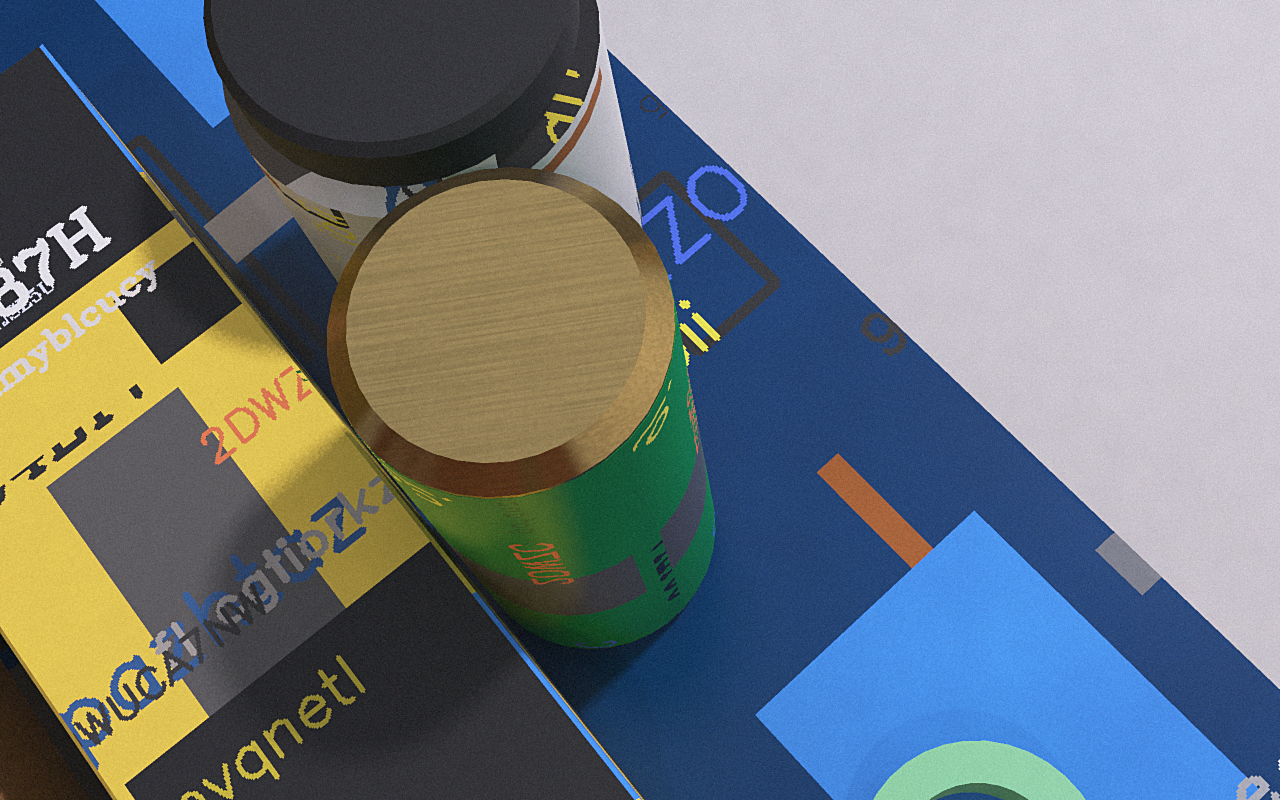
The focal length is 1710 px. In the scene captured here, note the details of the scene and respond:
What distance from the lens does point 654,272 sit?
10.05 inches

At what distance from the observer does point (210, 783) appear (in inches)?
11.57

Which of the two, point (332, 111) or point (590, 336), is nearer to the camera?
point (590, 336)

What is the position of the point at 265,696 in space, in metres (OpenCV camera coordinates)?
(-0.065, 0.052, 0.298)

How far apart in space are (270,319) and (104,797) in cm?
11.4

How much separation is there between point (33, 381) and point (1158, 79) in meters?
1.137

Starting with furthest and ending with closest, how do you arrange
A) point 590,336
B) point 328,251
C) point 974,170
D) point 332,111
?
point 974,170 > point 328,251 > point 332,111 > point 590,336

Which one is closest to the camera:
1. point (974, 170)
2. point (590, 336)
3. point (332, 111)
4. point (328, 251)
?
point (590, 336)

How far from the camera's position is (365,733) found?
294 mm

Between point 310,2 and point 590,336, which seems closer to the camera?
point 590,336

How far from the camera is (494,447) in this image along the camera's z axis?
24.7 centimetres

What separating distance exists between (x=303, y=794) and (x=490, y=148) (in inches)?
4.54

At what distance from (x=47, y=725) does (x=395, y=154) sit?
171mm

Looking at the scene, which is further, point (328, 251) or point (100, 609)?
point (328, 251)

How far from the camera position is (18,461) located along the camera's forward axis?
0.316m

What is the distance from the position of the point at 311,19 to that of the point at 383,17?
13mm

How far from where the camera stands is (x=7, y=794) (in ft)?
1.075

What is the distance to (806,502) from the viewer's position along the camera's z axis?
0.378 meters

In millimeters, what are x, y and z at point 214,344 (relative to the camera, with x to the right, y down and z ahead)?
(-80, -10, 320)

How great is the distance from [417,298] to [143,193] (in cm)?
10.2

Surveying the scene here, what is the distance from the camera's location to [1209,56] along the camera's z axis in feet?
4.296

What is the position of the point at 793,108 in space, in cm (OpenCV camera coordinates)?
(11.9, -22.7, 132.7)

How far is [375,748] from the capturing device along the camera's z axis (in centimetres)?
29.3
